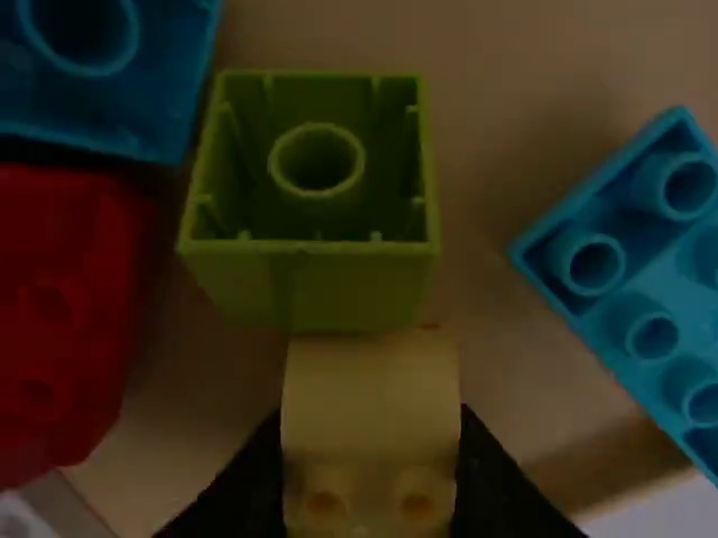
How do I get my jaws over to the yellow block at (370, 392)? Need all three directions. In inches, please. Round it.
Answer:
0 inches to the left, then 1 inch up, then 0 inches back
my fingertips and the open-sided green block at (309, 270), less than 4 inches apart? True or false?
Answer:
true
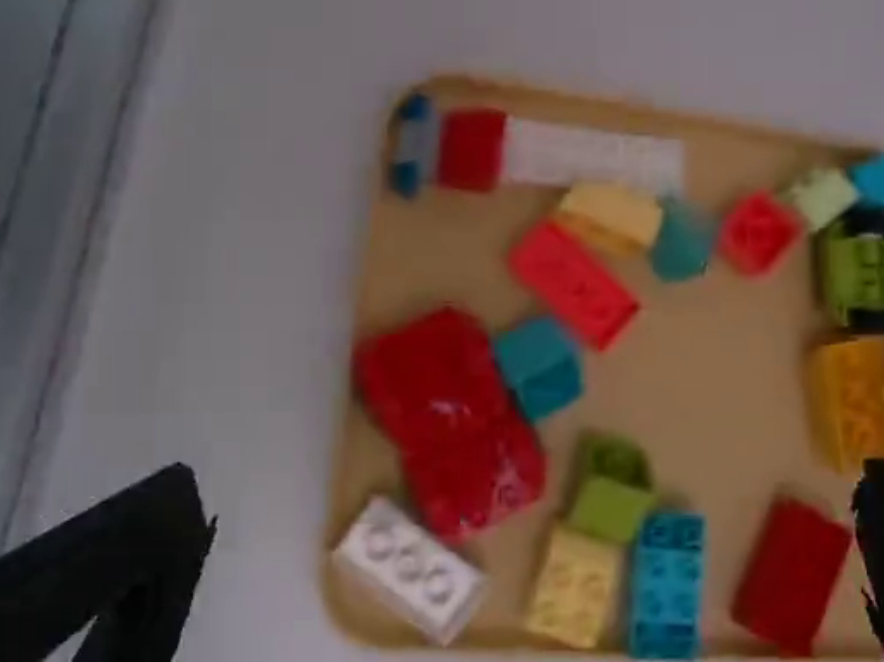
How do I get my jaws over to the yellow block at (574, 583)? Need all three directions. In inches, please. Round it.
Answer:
1 inch to the right, then 7 inches down, then 5 inches forward
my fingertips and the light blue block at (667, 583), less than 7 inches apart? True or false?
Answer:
false
